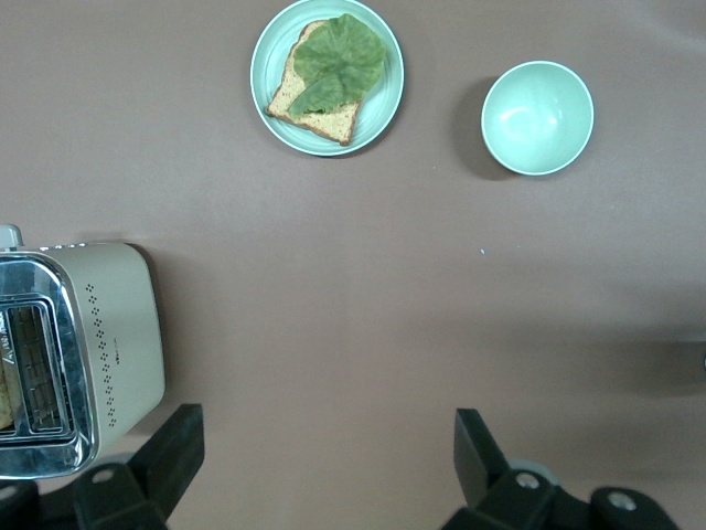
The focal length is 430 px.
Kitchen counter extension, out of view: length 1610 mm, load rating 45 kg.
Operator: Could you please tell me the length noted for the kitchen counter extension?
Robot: The kitchen counter extension's noted length is 1610 mm.
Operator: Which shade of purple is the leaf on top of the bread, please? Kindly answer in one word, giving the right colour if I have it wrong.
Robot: Green
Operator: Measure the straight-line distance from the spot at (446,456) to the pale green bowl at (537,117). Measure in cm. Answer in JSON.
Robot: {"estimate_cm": 49.3}
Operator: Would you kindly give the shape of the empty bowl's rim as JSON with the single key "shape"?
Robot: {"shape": "round"}
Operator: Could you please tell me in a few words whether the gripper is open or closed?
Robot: It is open
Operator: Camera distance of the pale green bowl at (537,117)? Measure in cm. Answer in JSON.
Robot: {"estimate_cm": 55.8}
